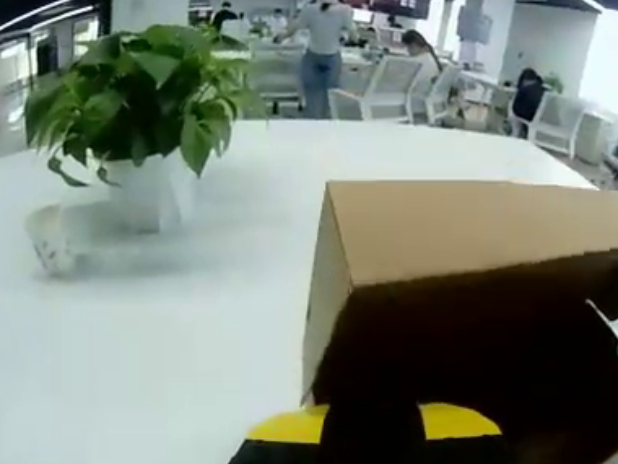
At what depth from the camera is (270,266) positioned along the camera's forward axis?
17.58 inches

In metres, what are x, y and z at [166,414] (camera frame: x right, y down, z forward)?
(-0.137, 0.160, 0.266)

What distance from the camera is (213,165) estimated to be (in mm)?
714

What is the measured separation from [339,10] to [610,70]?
454.9cm

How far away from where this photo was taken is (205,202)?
0.579m

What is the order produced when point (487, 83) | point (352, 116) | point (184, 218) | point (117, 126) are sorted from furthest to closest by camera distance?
1. point (487, 83)
2. point (352, 116)
3. point (184, 218)
4. point (117, 126)

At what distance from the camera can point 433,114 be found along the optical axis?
8.981ft

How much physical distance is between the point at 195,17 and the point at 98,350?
6.673m

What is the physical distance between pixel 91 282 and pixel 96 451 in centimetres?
24.3

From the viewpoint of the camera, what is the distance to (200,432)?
255mm

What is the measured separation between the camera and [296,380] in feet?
1.005

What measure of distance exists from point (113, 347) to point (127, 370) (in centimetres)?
3.9

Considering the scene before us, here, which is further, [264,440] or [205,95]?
[205,95]

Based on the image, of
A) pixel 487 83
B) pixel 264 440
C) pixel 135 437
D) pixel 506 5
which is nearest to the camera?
pixel 264 440

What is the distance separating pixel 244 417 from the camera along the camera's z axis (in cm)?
27.1

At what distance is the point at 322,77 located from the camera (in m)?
2.646

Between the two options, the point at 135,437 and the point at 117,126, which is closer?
the point at 135,437

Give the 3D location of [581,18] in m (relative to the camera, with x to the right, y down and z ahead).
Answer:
(4.352, -3.832, 3.641)

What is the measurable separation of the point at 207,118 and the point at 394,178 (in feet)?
1.347

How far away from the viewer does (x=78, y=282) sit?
0.402 meters

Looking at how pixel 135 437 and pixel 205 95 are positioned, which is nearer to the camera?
pixel 135 437

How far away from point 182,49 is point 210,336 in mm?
316

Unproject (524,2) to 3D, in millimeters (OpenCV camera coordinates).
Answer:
(3884, -4626, 4637)
